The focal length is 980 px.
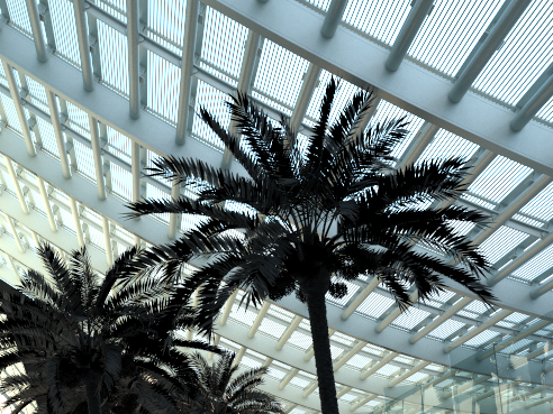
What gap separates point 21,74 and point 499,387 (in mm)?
15274

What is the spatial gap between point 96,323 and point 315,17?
26.4 ft

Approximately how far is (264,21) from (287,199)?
2.56 meters

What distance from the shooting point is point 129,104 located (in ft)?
64.1

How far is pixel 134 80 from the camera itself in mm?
18475

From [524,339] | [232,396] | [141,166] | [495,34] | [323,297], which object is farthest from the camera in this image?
[232,396]

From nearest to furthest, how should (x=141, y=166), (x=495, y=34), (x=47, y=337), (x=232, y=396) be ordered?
(x=495, y=34), (x=47, y=337), (x=141, y=166), (x=232, y=396)

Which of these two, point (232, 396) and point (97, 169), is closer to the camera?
point (97, 169)

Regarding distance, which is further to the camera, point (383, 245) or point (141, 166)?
point (141, 166)

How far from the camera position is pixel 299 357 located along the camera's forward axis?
103ft

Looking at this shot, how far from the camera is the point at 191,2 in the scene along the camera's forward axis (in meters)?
15.2

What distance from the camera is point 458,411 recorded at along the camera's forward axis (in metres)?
9.90

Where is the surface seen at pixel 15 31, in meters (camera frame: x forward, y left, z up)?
(20.21, 4.79, 3.08)

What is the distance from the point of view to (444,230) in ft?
45.4

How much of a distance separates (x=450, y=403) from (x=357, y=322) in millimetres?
13993

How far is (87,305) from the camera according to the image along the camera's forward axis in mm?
18376

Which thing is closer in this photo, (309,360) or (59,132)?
(59,132)

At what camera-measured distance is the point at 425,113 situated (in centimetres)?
1416

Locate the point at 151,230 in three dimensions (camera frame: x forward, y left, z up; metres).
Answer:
(25.68, 3.12, -0.63)

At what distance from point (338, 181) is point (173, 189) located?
32.0ft

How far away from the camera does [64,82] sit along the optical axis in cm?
2004

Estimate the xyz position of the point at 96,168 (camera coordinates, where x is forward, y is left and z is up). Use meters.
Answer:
(23.83, 4.07, 0.77)

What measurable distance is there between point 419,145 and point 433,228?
86.1 inches
